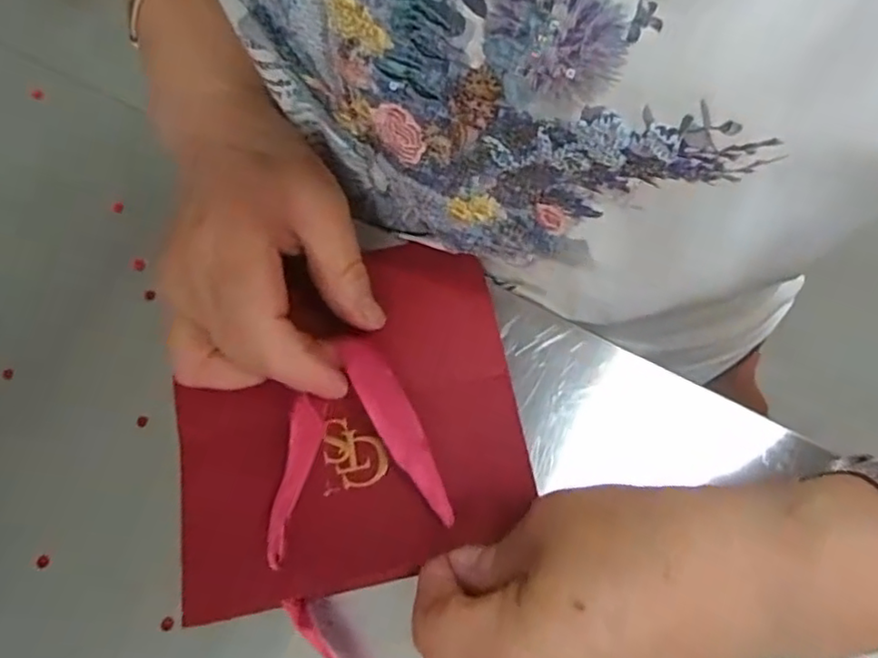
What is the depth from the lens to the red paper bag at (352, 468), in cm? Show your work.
Edges: (180, 469), (514, 391)
True size across the view ≈ 14.0 cm
Apparent size = sqrt((514 - 180)^2 + (469 - 391)^2) = 343 px
Focal length ≈ 630 px
Distance = focal length * true size / apparent size = 630 * 14.0 / 343 = 25.7 cm
